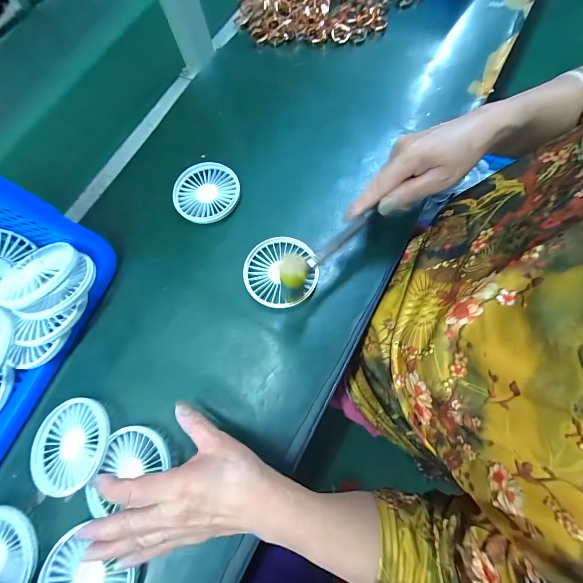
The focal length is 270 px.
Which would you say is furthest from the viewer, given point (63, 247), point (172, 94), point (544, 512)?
point (172, 94)

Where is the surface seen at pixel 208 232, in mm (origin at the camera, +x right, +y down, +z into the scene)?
(-111, -79, 356)

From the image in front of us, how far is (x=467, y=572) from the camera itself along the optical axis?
191 millimetres

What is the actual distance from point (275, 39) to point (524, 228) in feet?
1.53

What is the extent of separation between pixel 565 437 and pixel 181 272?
1.189ft

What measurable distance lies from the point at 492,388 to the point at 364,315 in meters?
0.15

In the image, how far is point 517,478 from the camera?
0.16 m

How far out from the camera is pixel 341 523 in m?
0.23

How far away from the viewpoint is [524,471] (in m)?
0.16

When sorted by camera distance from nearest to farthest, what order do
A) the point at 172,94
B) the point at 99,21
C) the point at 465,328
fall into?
the point at 465,328 → the point at 172,94 → the point at 99,21

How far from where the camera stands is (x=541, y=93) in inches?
10.78

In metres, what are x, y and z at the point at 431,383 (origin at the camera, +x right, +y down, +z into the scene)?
(0.113, 0.074, 0.215)

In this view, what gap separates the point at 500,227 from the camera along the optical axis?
21.4 cm

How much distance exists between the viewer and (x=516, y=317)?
174 millimetres

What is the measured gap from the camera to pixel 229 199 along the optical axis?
1.173 feet

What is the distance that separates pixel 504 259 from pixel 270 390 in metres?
0.25

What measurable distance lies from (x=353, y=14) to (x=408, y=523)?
695 mm

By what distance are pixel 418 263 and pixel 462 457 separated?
0.17 m

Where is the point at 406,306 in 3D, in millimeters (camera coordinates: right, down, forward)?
(114, 15, 265)

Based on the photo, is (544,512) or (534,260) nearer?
(544,512)

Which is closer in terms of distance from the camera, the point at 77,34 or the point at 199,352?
the point at 199,352

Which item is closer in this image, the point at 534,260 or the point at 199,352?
the point at 534,260

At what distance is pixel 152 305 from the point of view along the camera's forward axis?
0.33 meters
